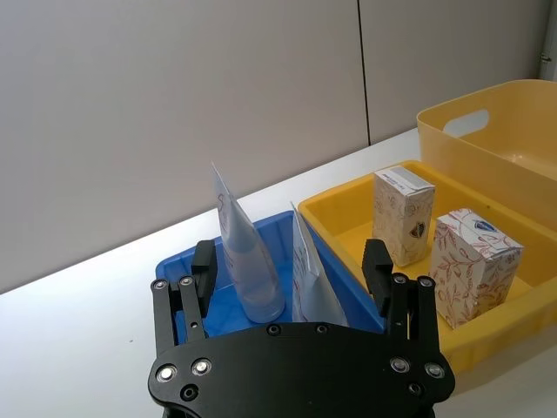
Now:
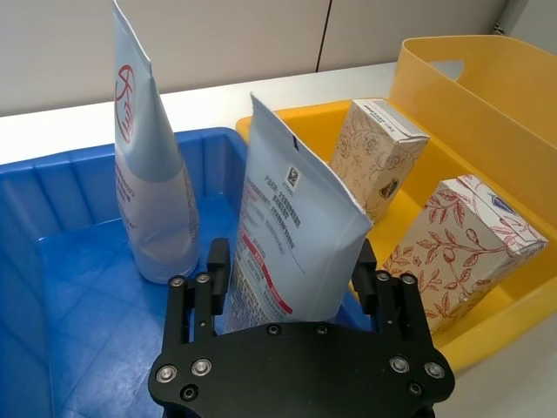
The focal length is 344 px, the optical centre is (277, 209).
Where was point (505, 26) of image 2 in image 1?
[549, 55]
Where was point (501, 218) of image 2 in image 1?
[480, 236]
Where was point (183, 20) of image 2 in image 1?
[258, 142]
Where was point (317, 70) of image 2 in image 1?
[370, 143]
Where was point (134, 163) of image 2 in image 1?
[231, 244]
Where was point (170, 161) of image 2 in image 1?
[249, 239]
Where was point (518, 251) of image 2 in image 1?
[490, 257]
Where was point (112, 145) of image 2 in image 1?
[220, 237]
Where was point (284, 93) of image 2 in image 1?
[343, 170]
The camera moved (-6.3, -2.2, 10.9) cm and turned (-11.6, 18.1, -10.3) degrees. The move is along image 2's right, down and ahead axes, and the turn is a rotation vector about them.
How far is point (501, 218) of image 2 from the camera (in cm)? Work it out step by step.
In image 1: (480, 236)
Lens distortion: small
Corrected for the turn = (480, 236) rotated by (11.6, -18.1, 10.3) degrees = (352, 189)
Shift in x = 352 - 501 = -149 px
Pixels from centre = 352 - 277 = 75 px
Depth = (focal length × move right - pixels from centre × move ahead) / shift = (344 × (-6.3) - 75 × 10.9) / (-149) = (-2167.2 - 817.5) / (-149) = -2984.7 / (-149) = 20.0 cm
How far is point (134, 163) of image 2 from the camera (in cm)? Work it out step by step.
In image 1: (231, 244)
Lens distortion: small
Corrected for the turn = (231, 244) rotated by (11.6, -18.1, 10.3) degrees = (112, 154)
Shift in x = 112 - 134 = -22 px
Pixels from centre = 112 - 277 = -165 px
Depth = (focal length × move right - pixels from centre × move ahead) / shift = (344 × (-6.3) - (-165) × 10.9) / (-22) = (-2167.2 - (-1798.5)) / (-22) = -368.7 / (-22) = 16.8 cm
